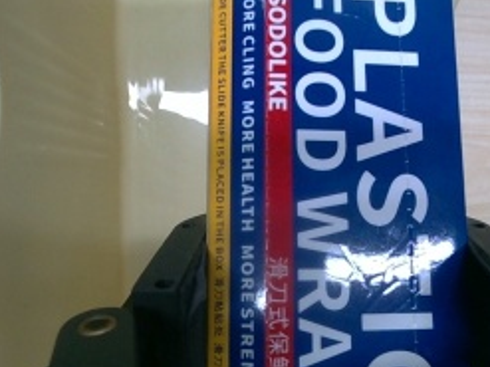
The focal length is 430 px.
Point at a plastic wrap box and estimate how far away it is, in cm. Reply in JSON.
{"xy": [342, 179], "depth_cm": 8.8}
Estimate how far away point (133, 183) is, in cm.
28.2
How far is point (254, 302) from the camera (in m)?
0.083
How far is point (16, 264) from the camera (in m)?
0.155
